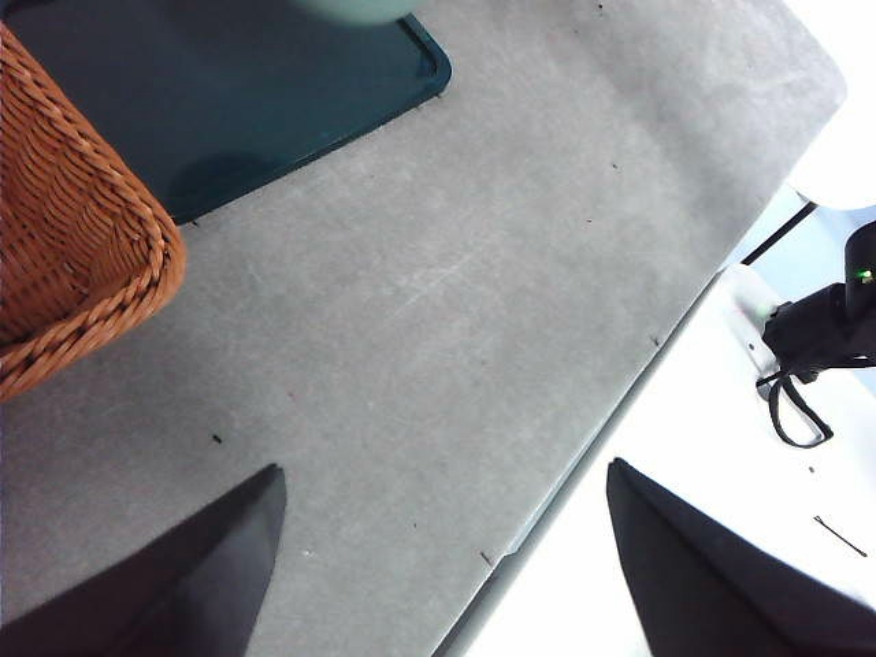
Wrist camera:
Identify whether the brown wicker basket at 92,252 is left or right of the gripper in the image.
Left.
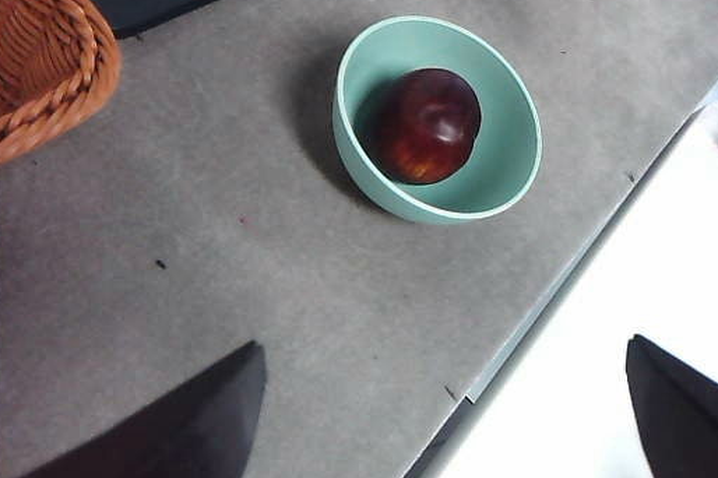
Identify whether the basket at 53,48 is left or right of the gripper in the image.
Left.
